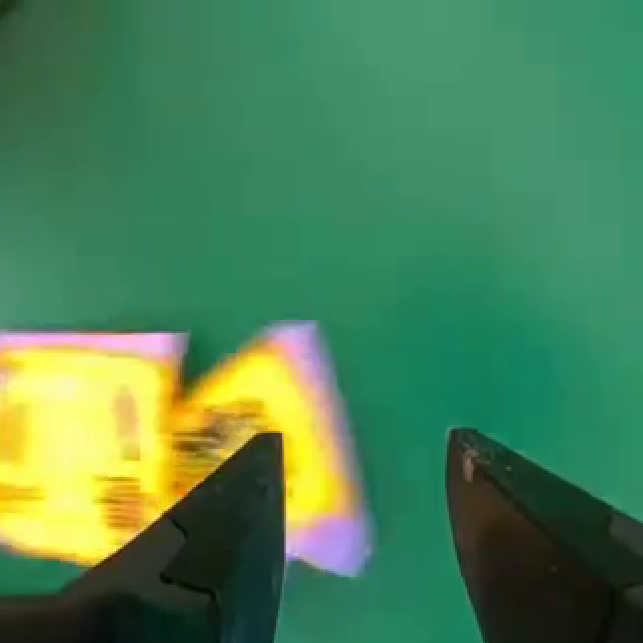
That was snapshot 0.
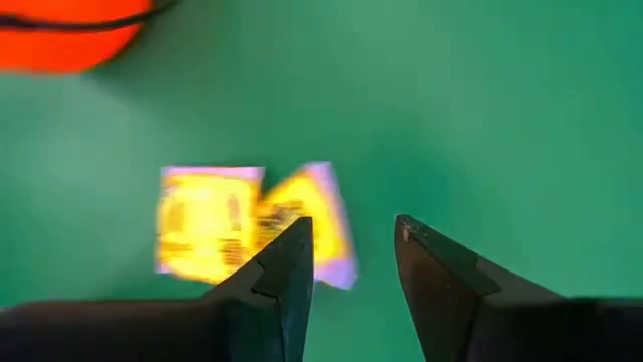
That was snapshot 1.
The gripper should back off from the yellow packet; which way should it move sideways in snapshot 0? right
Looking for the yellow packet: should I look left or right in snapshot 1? left
